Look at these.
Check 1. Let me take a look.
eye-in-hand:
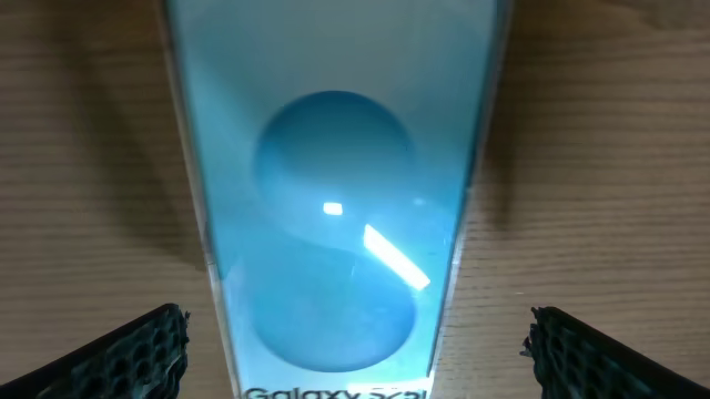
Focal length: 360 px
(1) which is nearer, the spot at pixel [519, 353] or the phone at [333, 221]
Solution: In the comparison between the spot at pixel [519, 353] and the phone at [333, 221], the closer to the camera is the phone at [333, 221].
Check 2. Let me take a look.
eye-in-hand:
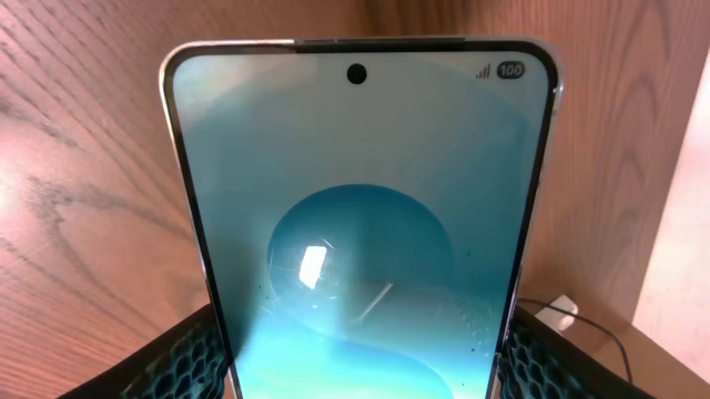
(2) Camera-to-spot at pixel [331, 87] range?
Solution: The z-distance from the camera to the spot at pixel [331, 87] is 0.066 m.
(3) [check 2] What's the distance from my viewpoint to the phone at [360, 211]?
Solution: The phone at [360, 211] sits 0.075 m from the camera.
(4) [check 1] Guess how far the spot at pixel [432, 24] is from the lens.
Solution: The distance from the camera to the spot at pixel [432, 24] is 0.081 m.
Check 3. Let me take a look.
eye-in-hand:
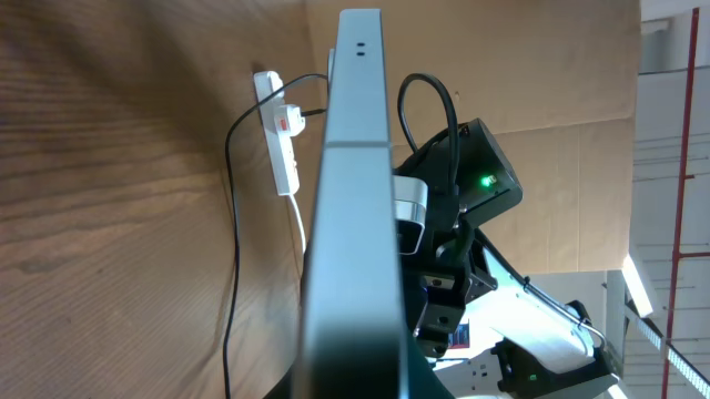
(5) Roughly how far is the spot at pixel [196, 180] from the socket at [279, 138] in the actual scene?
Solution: distance from the spot at pixel [196, 180] to the socket at [279, 138] is roughly 0.217 m
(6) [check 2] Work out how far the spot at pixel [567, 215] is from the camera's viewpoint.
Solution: The spot at pixel [567, 215] is at a depth of 0.467 m.
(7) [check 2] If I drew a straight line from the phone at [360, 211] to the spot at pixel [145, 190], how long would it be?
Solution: The segment joining the phone at [360, 211] and the spot at pixel [145, 190] has a length of 0.204 m.
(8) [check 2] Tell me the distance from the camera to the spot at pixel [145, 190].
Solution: The photo places the spot at pixel [145, 190] at a depth of 0.227 m.
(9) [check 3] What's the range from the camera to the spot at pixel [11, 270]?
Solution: The camera sees the spot at pixel [11, 270] at a depth of 0.212 m.
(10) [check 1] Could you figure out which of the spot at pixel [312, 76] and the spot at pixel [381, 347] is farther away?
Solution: Between the spot at pixel [312, 76] and the spot at pixel [381, 347], the one lying at greater depth is the spot at pixel [381, 347].
